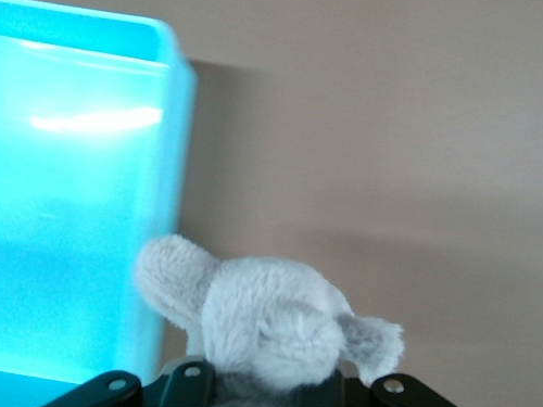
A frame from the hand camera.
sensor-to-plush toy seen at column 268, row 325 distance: 5.3 in
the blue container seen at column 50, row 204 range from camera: 14.9 in
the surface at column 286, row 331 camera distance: 5.2 in
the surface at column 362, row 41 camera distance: 13.7 in
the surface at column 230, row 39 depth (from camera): 13.9 in
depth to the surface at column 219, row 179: 14.4 in
